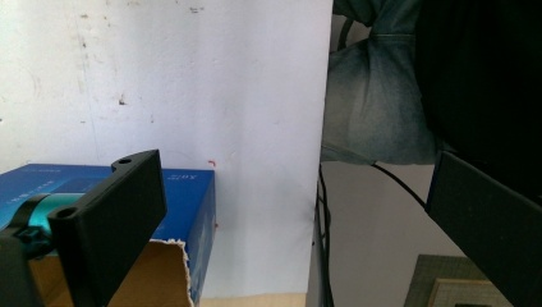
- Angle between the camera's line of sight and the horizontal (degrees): 73
